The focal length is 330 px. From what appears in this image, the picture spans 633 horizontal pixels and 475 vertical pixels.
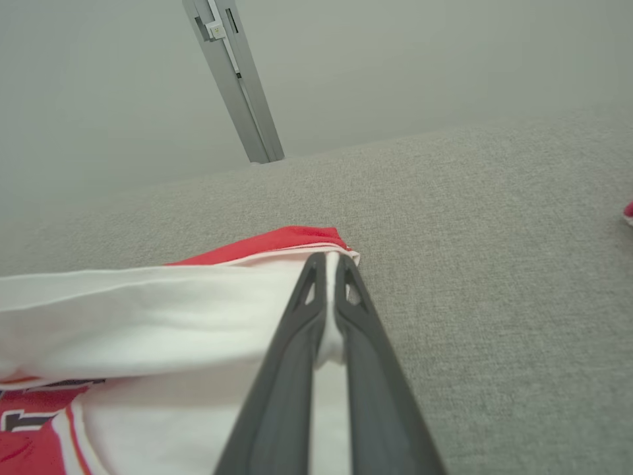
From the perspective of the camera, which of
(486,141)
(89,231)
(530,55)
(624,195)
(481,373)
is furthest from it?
(530,55)

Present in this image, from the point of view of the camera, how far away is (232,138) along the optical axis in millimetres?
641

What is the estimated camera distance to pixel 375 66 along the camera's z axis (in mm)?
542

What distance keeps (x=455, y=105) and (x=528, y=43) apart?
137 millimetres

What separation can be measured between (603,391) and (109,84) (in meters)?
0.75

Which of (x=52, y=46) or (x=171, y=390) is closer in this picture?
(x=171, y=390)

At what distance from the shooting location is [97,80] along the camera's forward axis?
1.879 feet

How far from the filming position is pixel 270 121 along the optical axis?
0.61 metres

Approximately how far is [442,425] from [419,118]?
56.8 centimetres

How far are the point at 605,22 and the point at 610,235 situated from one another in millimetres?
540

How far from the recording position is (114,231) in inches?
12.60

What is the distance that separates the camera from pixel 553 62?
0.52 meters

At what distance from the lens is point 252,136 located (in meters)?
0.64

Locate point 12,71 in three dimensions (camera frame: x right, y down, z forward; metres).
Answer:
(-0.553, -0.301, 0.561)

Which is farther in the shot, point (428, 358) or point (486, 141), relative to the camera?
point (486, 141)

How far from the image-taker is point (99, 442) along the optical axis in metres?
0.14

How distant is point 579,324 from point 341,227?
138 millimetres

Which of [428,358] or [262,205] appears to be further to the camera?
[262,205]

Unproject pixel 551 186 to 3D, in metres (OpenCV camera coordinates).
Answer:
(0.153, -0.033, 0.209)

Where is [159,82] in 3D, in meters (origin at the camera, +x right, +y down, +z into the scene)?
(-0.283, -0.278, 0.575)

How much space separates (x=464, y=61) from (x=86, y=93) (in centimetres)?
67.2

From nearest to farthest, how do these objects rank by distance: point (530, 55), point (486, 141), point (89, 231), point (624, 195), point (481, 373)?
point (481, 373) < point (624, 195) < point (486, 141) < point (89, 231) < point (530, 55)

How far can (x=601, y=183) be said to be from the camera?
0.20 meters
